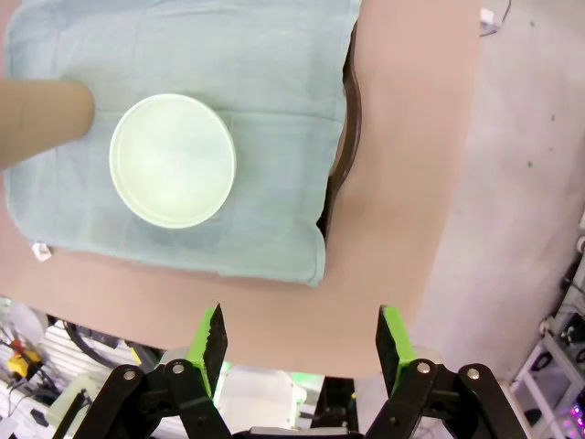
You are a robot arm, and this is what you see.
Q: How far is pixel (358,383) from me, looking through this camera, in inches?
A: 63.4 inches, roughly.
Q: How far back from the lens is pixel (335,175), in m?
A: About 0.287 meters from the camera.
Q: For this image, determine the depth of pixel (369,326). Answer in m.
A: Around 0.374 meters.
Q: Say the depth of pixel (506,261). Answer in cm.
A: Depth: 130.4 centimeters.
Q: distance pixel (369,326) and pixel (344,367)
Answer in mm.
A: About 73 millimeters.
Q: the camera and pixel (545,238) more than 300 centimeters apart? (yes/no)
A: No.
